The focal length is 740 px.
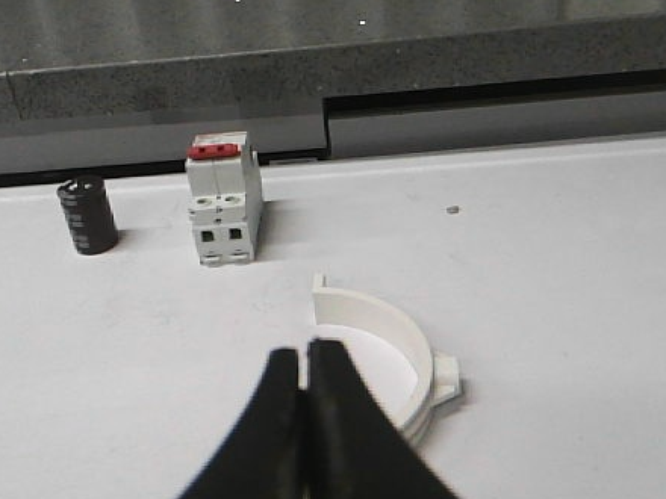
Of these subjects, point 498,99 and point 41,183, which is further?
point 41,183

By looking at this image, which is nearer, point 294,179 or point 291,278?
point 291,278

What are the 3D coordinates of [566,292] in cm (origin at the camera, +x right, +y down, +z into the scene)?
(12.7, 2.3, 41.4)

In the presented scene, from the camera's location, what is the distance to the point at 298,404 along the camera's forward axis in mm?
96

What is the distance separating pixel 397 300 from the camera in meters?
0.424

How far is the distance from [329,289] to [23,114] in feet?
0.992

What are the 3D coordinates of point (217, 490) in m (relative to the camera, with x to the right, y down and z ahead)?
(-0.012, 0.024, 0.076)

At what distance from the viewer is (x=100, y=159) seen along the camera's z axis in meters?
0.587

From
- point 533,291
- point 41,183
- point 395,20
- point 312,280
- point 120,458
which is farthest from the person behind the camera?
point 41,183

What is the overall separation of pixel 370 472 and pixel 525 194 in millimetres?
449

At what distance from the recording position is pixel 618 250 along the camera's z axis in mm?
444

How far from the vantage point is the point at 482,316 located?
404 mm

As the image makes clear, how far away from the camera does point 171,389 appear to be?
378 mm

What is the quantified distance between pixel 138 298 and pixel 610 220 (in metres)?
0.293

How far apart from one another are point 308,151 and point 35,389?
27.9 centimetres

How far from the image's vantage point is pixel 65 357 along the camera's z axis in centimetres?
40.7

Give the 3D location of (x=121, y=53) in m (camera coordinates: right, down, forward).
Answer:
(-0.159, -0.147, 0.548)

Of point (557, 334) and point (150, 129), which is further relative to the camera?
point (150, 129)

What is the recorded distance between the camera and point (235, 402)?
1.205 ft

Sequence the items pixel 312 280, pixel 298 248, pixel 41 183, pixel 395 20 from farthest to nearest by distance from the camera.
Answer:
pixel 41 183 > pixel 395 20 > pixel 298 248 > pixel 312 280

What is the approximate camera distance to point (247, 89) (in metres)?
0.537

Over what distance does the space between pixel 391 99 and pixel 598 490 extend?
33.9 cm

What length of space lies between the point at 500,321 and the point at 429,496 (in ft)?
1.097
